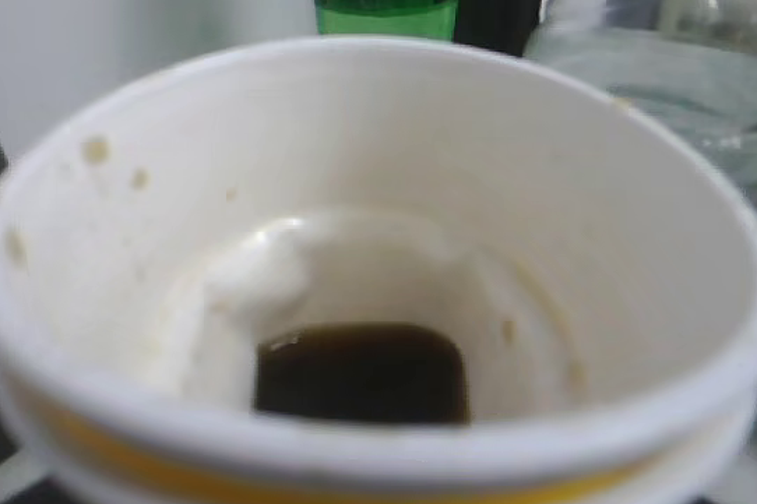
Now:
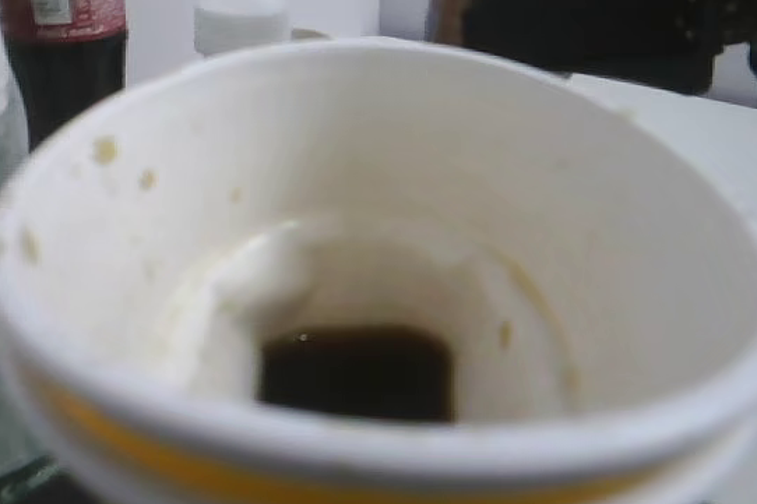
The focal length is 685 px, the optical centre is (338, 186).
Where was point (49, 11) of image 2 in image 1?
out of view
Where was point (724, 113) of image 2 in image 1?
out of view
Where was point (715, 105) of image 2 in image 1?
out of view
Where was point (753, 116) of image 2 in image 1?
out of view
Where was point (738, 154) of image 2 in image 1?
out of view
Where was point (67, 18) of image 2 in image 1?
out of view
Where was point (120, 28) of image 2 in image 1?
out of view
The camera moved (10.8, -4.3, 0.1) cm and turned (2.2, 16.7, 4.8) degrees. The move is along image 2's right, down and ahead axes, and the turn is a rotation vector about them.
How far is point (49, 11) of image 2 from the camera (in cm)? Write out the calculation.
Same point in image 1: out of view, so can't triangulate
Estimated depth ≈ 32.9 cm
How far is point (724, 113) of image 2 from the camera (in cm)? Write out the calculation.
Same point in image 1: out of view, so can't triangulate
Estimated depth ≈ 55.7 cm
